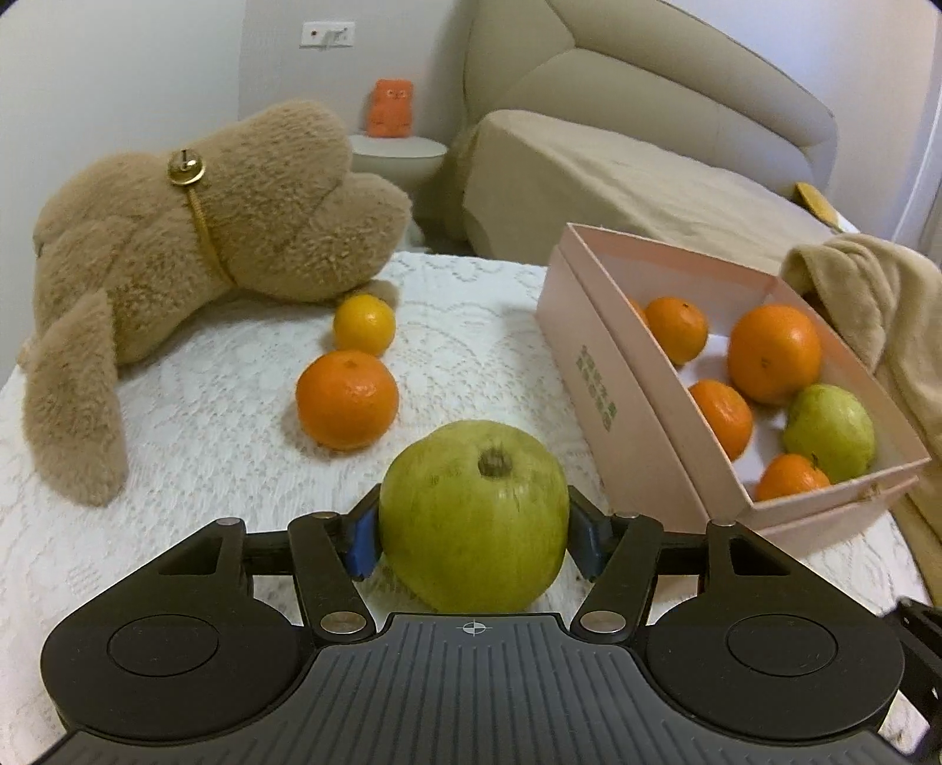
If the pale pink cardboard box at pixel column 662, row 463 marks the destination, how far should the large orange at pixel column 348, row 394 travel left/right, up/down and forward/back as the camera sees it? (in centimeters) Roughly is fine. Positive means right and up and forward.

[12, -2, -2]

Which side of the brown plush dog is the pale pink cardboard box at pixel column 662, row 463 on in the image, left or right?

right

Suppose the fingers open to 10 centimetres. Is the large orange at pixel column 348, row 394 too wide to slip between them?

No.

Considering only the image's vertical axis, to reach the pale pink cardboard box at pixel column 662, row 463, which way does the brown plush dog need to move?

down

